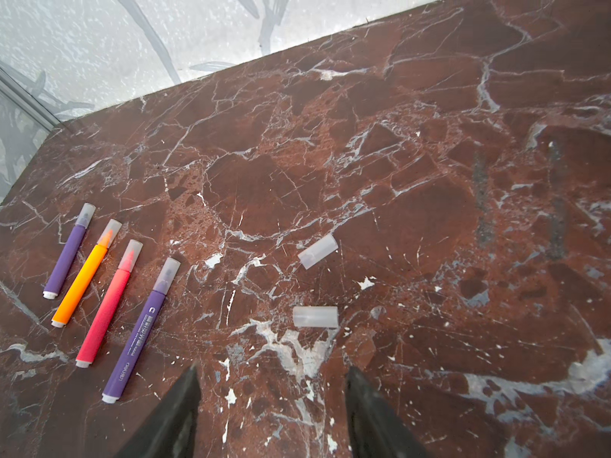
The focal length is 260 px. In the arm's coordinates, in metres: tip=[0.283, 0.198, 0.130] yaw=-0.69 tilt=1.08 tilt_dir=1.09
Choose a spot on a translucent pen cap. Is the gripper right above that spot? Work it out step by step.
Translucent pen cap: at (172, 264)
Spot straight below the gripper: (327, 394)
Error right in the picture ≈ -0.158 m
Error up in the picture ≈ 0.116 m
Picture right, in the arm's axes = (cos(yaw), sin(yaw)) = (cos(-0.69), sin(-0.69)) = (0.771, -0.637)
Picture up, in the arm's axes = (-sin(yaw), cos(yaw)) = (0.637, 0.771)
Move = error right * picture right + error up * picture up = -0.158 * (0.771, -0.637) + 0.116 * (0.637, 0.771) = (-0.048, 0.190) m
New position = tip + move = (0.283, 0.198) + (-0.048, 0.190) = (0.235, 0.388) m
Distance to move = sqrt((-0.048)^2 + 0.190^2) = 0.196 m
Lined up (within 0.02 m)? 0.196 >= 0.02, so no
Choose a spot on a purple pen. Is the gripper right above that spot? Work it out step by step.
Purple pen: at (136, 342)
Spot straight below the gripper: (327, 394)
Error right in the picture ≈ -0.180 m
Error up in the picture ≈ 0.041 m
Picture right, in the arm's axes = (cos(yaw), sin(yaw)) = (cos(-0.69), sin(-0.69)) = (0.771, -0.637)
Picture up, in the arm's axes = (-sin(yaw), cos(yaw)) = (0.637, 0.771)
Move = error right * picture right + error up * picture up = -0.180 * (0.771, -0.637) + 0.041 * (0.637, 0.771) = (-0.113, 0.146) m
New position = tip + move = (0.283, 0.198) + (-0.113, 0.146) = (0.170, 0.344) m
Distance to move = sqrt((-0.113)^2 + 0.146^2) = 0.185 m
Lined up (within 0.02 m)? 0.185 >= 0.02, so no
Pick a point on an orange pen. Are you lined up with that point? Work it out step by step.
Orange pen: at (67, 306)
Spot straight below the gripper: (327, 394)
Error right in the picture ≈ -0.299 m
Error up in the picture ≈ 0.085 m
Picture right, in the arm's axes = (cos(yaw), sin(yaw)) = (cos(-0.69), sin(-0.69)) = (0.771, -0.637)
Picture up, in the arm's axes = (-sin(yaw), cos(yaw)) = (0.637, 0.771)
Move = error right * picture right + error up * picture up = -0.299 * (0.771, -0.637) + 0.085 * (0.637, 0.771) = (-0.176, 0.256) m
New position = tip + move = (0.283, 0.198) + (-0.176, 0.256) = (0.107, 0.454) m
Distance to move = sqrt((-0.176)^2 + 0.256^2) = 0.311 m
Lined up (within 0.02 m)? 0.311 >= 0.02, so no
